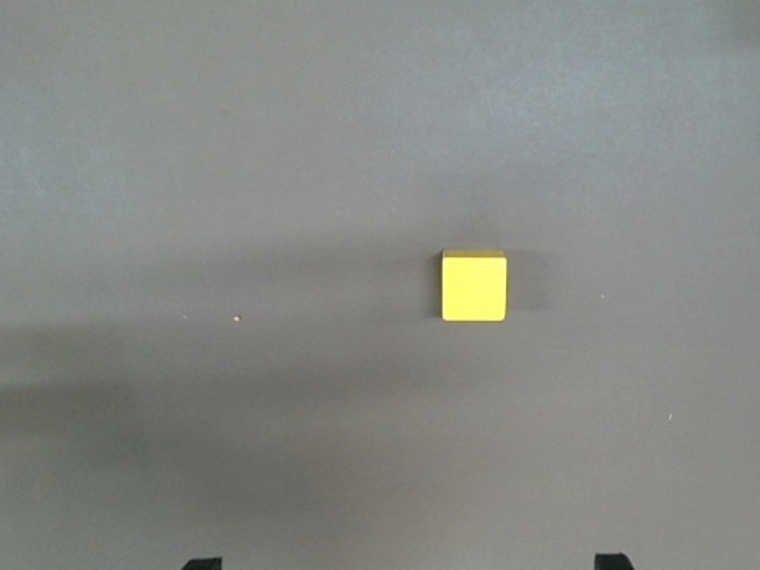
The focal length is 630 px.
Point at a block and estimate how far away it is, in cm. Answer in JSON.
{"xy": [474, 284], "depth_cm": 48.8}
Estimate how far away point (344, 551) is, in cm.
60.8
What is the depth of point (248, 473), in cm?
58.6
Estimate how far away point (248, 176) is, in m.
0.51
